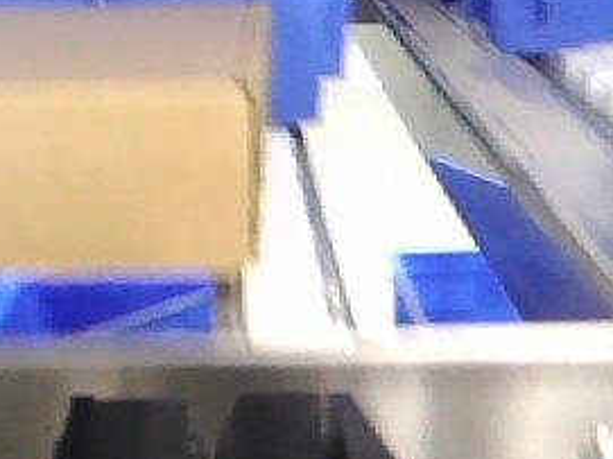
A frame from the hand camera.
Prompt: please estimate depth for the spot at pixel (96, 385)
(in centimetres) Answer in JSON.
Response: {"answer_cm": 22.5}

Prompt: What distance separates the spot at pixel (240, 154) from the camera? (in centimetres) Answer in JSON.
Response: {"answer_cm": 28.9}

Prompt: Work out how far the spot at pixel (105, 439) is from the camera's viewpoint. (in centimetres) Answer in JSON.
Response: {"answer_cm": 10.3}

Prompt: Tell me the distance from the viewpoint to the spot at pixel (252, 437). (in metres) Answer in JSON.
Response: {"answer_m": 0.105}

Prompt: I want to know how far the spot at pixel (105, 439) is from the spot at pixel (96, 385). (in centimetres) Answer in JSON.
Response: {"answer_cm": 12.5}

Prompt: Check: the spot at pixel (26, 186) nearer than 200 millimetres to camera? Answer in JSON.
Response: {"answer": false}

